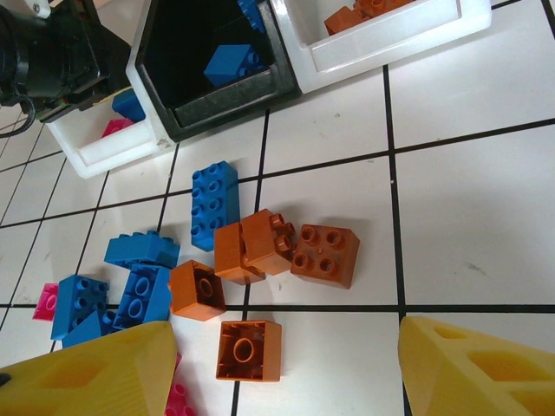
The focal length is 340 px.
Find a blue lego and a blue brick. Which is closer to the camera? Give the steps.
Blue lego: pixel (231, 62), depth ≈ 28.6 cm
Blue brick: pixel (214, 210), depth ≈ 24.6 cm
Compare the depths: 24.6 < 28.6
Closer to the camera: blue brick
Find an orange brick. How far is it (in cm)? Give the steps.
Pixel: (324, 260)
Opposite edges: (296, 248), (355, 260)
Apparent size = √((355 - 296)² + (260 - 248)²) = 60 px
Real size ≈ 3.5 cm
Distance = focal length · real size / apparent size = 340 · 3.5 / 60 = 19.8 cm
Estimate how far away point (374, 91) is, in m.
0.250
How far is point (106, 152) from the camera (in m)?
0.320
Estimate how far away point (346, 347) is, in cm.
18.9
